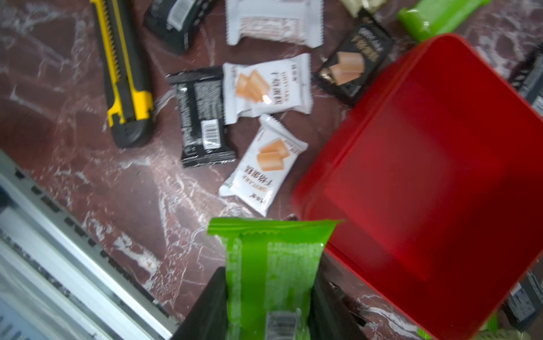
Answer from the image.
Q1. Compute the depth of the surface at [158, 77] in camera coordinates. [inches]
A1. That's 7.6 in.

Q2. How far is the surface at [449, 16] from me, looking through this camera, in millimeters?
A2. 186 mm or so.

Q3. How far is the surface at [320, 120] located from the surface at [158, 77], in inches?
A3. That's roughly 6.7 in.

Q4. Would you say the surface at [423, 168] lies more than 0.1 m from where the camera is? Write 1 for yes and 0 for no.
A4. 1

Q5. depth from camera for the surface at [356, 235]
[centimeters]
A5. It's roughly 20.9 cm from the lens.

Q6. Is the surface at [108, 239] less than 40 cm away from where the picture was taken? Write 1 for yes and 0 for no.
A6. 1

